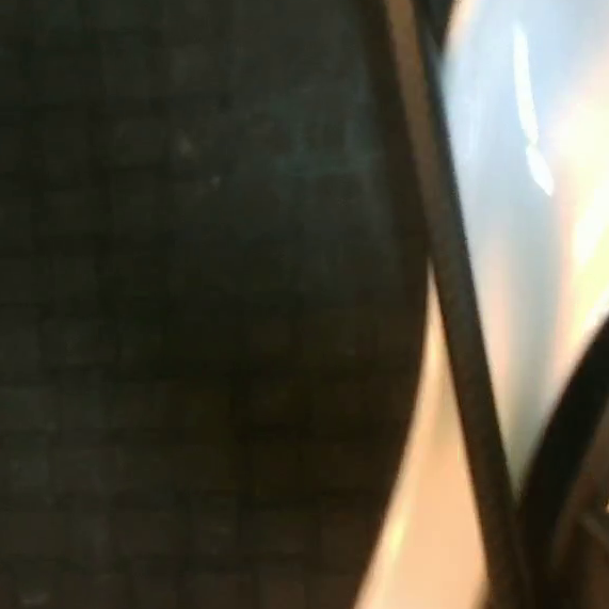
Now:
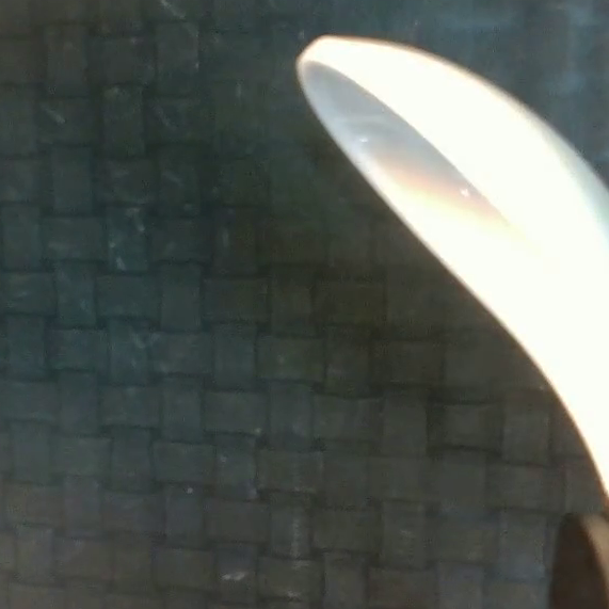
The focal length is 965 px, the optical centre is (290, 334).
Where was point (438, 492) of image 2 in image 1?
[251, 479]
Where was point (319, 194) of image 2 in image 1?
[96, 157]
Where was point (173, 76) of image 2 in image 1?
out of view
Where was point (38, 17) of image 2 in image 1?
out of view
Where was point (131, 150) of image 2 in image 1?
out of view
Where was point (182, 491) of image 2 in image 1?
out of view
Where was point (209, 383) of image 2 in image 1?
out of view
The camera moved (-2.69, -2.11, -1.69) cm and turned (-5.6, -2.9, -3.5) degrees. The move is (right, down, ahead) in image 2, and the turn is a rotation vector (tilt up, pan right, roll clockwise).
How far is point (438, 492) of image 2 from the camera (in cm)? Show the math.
Same point in image 1: (251, 479)
Lens distortion: small
With the camera's turn undone = (251, 479) rotated by (5.6, 2.9, 3.5) degrees = (294, 382)
Parallax in x = 294 - 438 = -144 px
Pixels from centre = 294 - 290 = 4 px
Depth = (focal length · move right - pixels from centre · move ahead) / parallax = (965 · (-2.69) - 4 · (-1.69)) / (-144) = (-2595.85 - (-6.76)) / (-144) = -2589.09 / (-144) = 18.0 cm
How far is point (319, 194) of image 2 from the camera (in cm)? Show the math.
Same point in image 1: (96, 157)
Lens distortion: small
With the camera's turn undone = (96, 157) rotated by (5.6, 2.9, 3.5) degrees = (157, 49)
Parallax in x = 157 - 319 = -162 px
Pixels from centre = 157 - 290 = -133 px
Depth = (focal length · move right - pixels from centre · move ahead) / parallax = (965 · (-2.69) - (-133) · (-1.69)) / (-162) = (-2595.85 - 224.77) / (-162) = -2820.62 / (-162) = 17.4 cm
